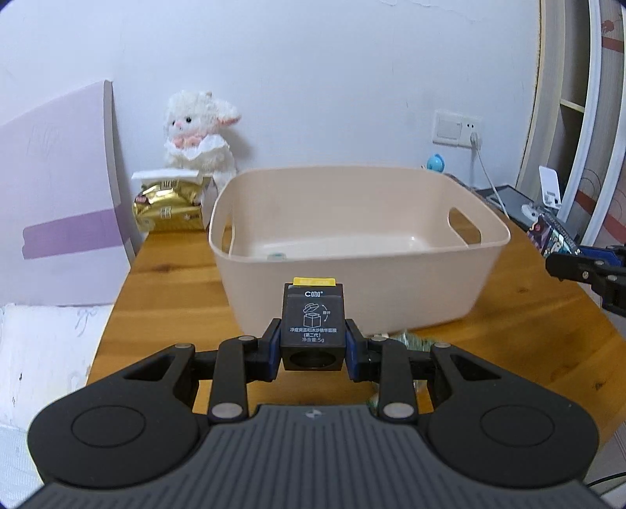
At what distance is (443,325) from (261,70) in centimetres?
59.9

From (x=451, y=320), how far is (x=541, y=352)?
137 millimetres

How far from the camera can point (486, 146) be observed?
73.9cm

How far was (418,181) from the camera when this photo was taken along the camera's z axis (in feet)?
1.332

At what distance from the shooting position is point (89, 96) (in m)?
0.430

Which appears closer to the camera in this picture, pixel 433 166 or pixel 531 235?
pixel 531 235

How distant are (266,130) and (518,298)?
1.985ft

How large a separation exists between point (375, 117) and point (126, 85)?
60.3cm

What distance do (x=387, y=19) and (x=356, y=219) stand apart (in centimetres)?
51.2

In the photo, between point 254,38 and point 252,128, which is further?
point 252,128

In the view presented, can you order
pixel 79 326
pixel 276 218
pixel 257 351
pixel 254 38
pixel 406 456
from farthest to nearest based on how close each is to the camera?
pixel 79 326 → pixel 254 38 → pixel 276 218 → pixel 257 351 → pixel 406 456

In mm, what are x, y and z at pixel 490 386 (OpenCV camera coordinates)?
(47, 35, 62)

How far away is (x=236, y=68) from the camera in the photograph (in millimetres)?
527

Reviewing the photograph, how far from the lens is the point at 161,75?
0.493 metres

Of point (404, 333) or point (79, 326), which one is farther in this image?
point (79, 326)

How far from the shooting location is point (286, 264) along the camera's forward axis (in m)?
0.214

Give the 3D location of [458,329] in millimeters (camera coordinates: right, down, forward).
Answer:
(171, 88, 309)

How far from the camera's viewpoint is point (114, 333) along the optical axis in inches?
11.32

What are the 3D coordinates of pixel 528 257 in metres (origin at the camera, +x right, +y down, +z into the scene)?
(0.396, 0.003, 0.434)

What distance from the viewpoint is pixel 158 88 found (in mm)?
508

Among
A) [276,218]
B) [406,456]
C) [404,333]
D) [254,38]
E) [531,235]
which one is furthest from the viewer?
[254,38]

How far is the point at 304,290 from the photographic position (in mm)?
155

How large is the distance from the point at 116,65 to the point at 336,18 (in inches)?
20.13
